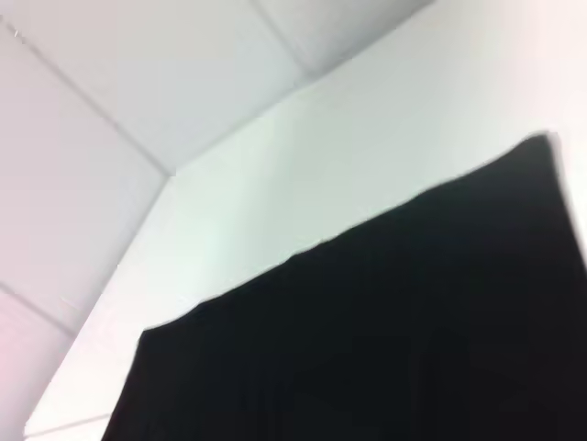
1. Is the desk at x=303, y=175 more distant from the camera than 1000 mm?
no
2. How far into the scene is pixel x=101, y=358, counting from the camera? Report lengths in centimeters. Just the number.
78.1
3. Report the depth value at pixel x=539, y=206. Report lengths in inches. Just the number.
16.1
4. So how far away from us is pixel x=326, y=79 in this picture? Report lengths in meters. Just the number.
0.945
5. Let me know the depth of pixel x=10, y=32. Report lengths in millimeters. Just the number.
1004
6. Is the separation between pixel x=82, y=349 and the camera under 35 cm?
no
